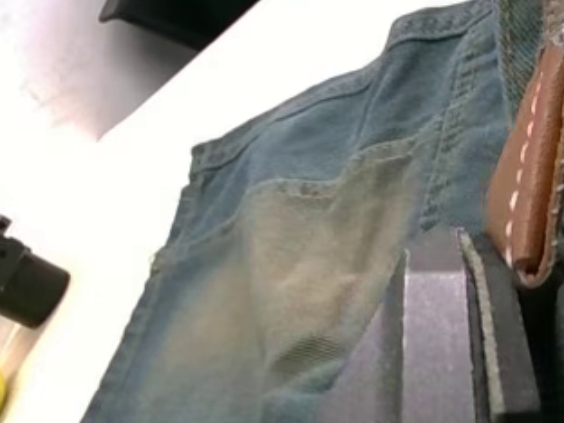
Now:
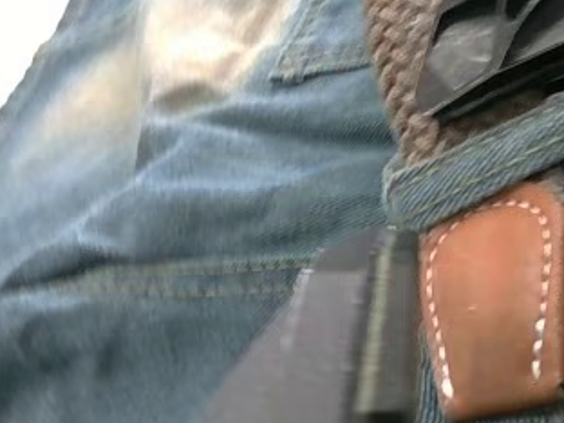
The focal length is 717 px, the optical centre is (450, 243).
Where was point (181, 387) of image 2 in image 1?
out of view
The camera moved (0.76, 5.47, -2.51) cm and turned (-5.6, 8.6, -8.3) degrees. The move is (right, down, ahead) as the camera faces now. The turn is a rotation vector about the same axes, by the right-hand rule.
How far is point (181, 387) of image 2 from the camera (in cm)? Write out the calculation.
Same point in image 1: out of view, so can't triangulate
Depth ≈ 16.7 cm
